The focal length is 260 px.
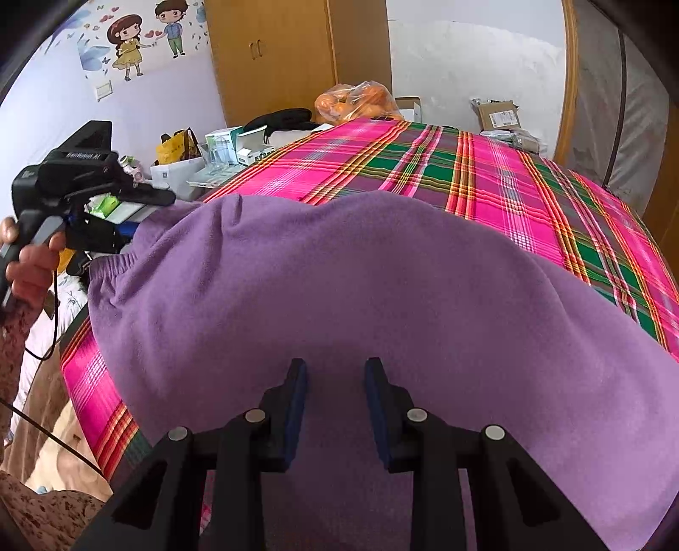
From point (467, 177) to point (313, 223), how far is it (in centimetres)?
23.0

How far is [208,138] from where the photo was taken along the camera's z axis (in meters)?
0.693

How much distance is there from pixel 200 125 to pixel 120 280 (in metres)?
1.473

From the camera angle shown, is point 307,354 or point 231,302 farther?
point 231,302

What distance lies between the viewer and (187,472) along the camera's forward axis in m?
0.051

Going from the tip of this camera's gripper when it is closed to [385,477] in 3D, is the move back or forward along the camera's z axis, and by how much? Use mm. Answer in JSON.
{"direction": "back", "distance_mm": 40}

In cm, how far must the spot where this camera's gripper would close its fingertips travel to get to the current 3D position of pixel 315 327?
2.5

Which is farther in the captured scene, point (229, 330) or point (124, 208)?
point (124, 208)

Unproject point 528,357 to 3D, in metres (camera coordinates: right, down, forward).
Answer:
(0.098, 0.031, 0.103)

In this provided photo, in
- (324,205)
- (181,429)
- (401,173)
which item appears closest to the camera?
(181,429)

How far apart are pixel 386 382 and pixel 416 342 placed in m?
0.033

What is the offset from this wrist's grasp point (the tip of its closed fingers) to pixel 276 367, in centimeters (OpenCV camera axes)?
(-3.1, -0.2, -0.6)

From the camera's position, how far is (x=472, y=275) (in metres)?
0.128

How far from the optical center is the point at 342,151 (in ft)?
1.153

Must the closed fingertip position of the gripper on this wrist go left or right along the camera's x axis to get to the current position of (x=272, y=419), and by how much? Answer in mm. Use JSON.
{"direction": "left", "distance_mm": 22}

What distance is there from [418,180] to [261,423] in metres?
0.291

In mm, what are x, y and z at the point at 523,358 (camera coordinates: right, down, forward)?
(94, 31, 104)

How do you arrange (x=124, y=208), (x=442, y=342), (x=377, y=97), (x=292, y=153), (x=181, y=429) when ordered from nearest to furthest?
(x=181, y=429) < (x=442, y=342) < (x=292, y=153) < (x=377, y=97) < (x=124, y=208)

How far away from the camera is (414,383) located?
11.2cm

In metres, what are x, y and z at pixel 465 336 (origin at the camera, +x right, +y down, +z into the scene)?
(0.064, 0.019, 0.117)

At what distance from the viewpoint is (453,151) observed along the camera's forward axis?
1.128ft

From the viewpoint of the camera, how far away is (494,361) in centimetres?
10.8

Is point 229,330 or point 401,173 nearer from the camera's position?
point 229,330

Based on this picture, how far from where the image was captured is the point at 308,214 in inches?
7.02

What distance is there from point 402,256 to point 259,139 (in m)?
0.644

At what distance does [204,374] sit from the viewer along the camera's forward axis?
0.399 feet
